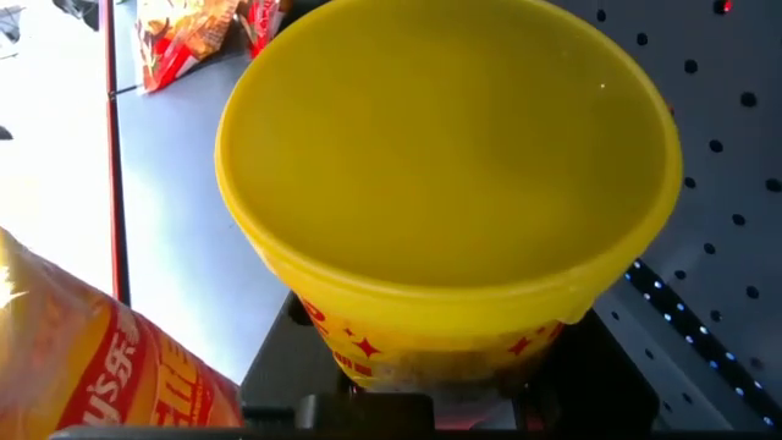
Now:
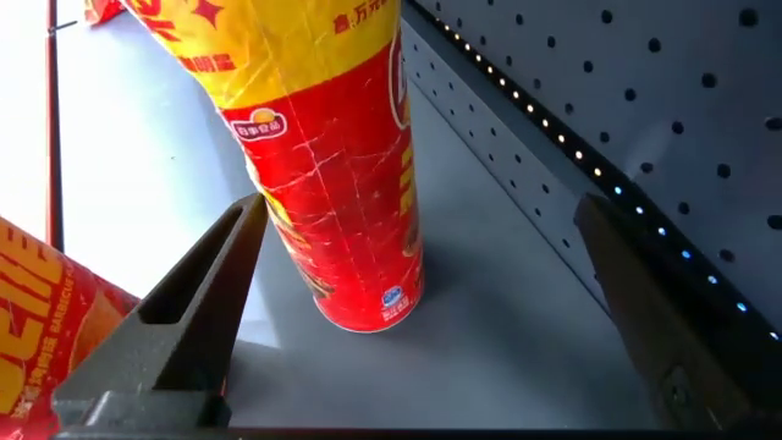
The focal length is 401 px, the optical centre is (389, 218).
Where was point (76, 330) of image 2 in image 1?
[205, 424]
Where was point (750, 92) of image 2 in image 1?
[777, 237]
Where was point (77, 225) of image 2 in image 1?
[142, 289]
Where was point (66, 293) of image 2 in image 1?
[200, 391]
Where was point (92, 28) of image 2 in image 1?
[149, 95]
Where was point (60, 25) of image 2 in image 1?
[119, 89]
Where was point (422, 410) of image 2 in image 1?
out of view
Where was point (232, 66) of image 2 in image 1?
moved
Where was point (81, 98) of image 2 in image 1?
[141, 163]
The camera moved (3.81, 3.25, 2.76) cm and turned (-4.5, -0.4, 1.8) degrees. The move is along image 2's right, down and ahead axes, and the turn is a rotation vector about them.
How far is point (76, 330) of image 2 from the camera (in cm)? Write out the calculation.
In image 1: (205, 424)
Lens distortion: small
With the camera's turn undone = (205, 424) rotated by (4.5, 0.4, -1.8) degrees = (221, 390)
Shift in x = 221 - 76 = 145 px
Pixels from centre = 221 - 389 = -168 px
Depth = (focal length * move right - pixels from centre * move ahead) / shift = (401 * 3.81 - (-168) * 2.76) / 145 = (1527.81 - (-463.68)) / 145 = 1991.49 / 145 = 13.7 cm
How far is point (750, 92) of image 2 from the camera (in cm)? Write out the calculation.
In image 1: (777, 237)
Lens distortion: small
With the camera's turn undone = (777, 237) rotated by (4.5, 0.4, -1.8) degrees = (783, 193)
Shift in y = 193 - 92 = 101 px
Pixels from centre = 193 - 218 = -25 px
Depth = (focal length * move down - pixels from centre * move ahead) / shift = (401 * 3.25 - (-25) * 2.76) / 101 = (1303.25 - (-69)) / 101 = 1372.25 / 101 = 13.6 cm
